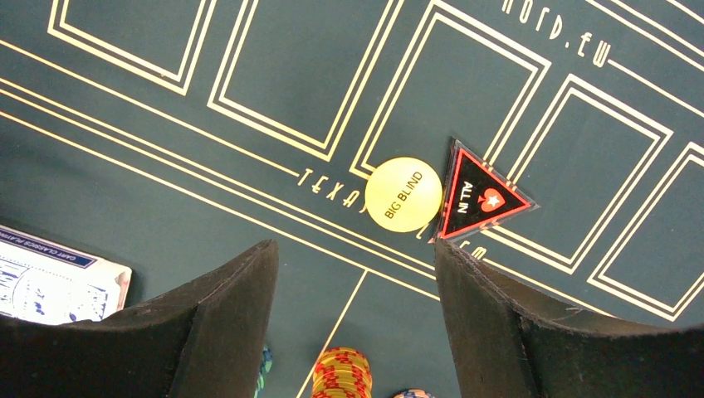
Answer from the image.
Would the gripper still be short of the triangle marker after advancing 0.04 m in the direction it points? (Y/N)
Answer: Y
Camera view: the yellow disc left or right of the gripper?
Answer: Right
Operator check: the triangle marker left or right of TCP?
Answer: Right
